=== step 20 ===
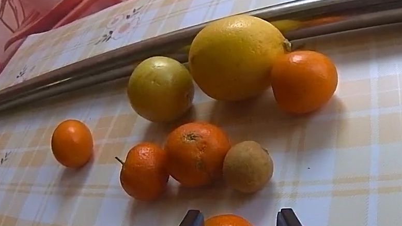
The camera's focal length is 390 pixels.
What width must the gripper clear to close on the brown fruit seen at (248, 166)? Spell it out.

One inch

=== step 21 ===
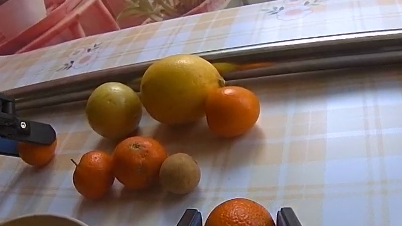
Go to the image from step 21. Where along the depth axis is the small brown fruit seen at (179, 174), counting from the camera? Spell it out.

Nine inches

